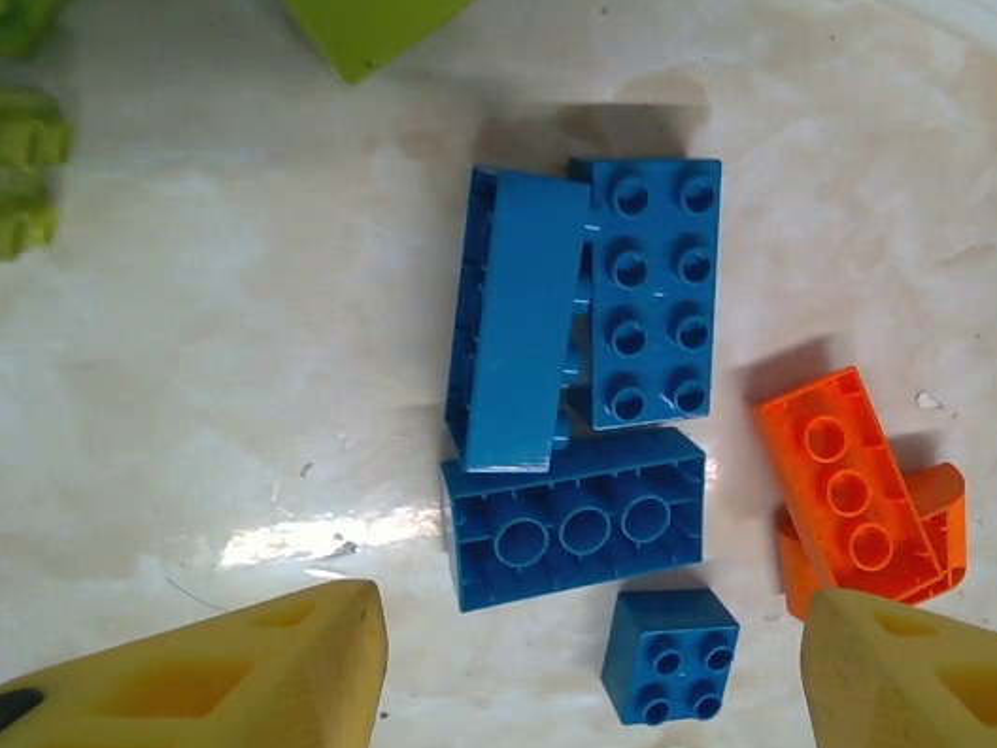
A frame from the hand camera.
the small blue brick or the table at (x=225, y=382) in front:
table
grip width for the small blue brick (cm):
3.7
